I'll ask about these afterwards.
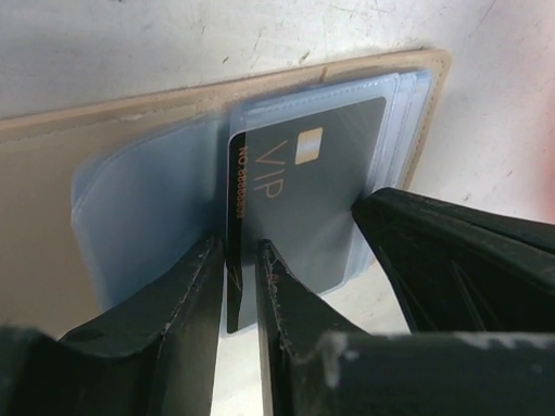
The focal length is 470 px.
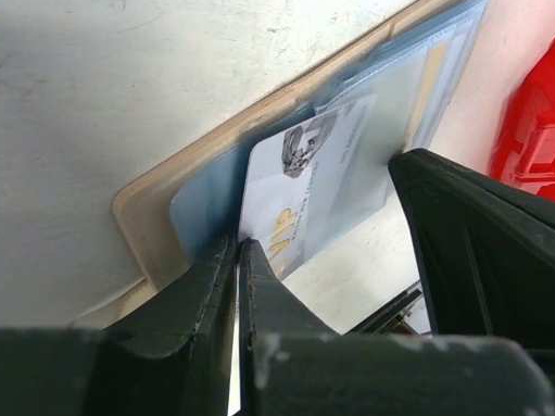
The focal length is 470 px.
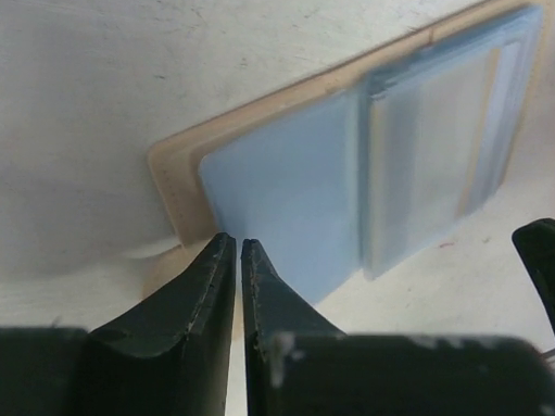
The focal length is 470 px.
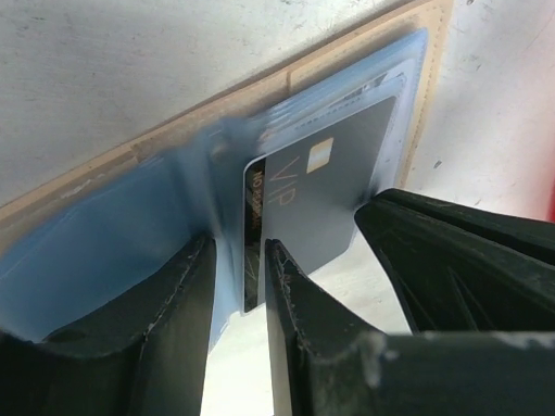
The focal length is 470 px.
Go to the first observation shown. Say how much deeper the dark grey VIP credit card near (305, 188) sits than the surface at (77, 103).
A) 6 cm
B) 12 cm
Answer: A)
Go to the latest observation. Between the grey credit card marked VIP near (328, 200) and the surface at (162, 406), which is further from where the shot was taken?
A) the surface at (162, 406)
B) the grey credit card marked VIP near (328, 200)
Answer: B)
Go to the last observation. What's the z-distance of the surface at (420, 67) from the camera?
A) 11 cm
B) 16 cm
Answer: B)
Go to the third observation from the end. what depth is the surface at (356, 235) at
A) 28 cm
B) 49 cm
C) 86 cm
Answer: A)
